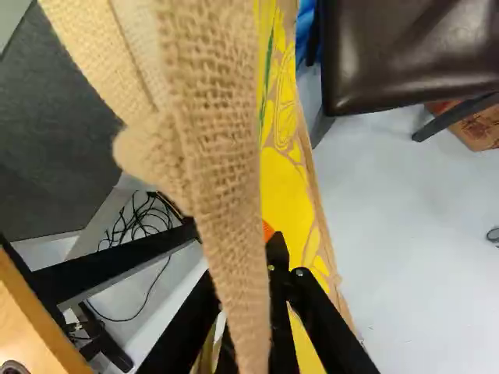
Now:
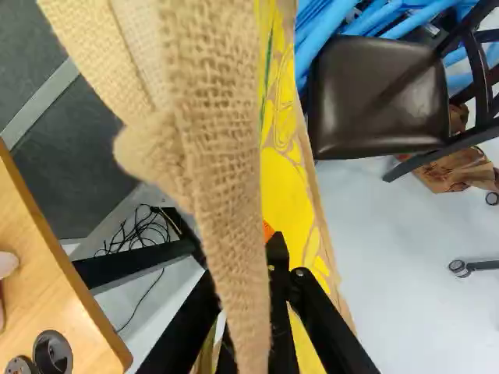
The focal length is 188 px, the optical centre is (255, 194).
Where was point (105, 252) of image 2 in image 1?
[109, 242]
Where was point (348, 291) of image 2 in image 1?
[370, 268]
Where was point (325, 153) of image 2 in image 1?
[344, 107]
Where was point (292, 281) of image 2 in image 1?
on the gripper
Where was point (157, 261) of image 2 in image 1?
[151, 255]
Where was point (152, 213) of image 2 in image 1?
[149, 197]
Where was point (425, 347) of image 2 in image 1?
[455, 322]
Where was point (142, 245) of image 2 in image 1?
[144, 233]
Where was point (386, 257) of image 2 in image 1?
[414, 230]
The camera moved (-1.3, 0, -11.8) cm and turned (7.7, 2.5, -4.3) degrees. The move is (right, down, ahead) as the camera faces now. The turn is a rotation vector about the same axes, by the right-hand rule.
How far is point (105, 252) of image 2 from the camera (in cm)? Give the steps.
Same point in image 1: (109, 242)
Lens distortion: small
Without the rotation = (109, 242) rotated by (-7.7, -2.5, 4.3) degrees = (84, 260)
Disparity in x = 84 - 105 = -21 px
Pixels from centre = 84 - 255 = -171 px
Depth = (focal length · move right - pixels from centre · move ahead) / disparity = (188 · (-1.3) - (-171) · (-11.8)) / (-21) = (-244.4 - 2017.8) / (-21) = -2262.2 / (-21) = 107.7 cm
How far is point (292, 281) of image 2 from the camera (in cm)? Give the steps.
Same point in image 1: it moves with the camera, so can't triangulate
Depth by eye ≈ 12.5 cm
